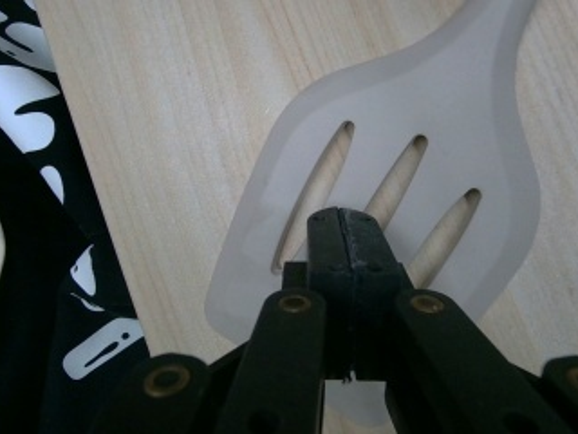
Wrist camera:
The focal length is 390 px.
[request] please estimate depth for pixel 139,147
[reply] 0.129 metres
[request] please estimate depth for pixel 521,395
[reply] 0.047 metres
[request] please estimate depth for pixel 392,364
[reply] 0.071 metres
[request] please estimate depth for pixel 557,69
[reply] 0.103 metres
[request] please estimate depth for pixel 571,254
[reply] 0.101 metres
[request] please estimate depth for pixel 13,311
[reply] 0.157 metres
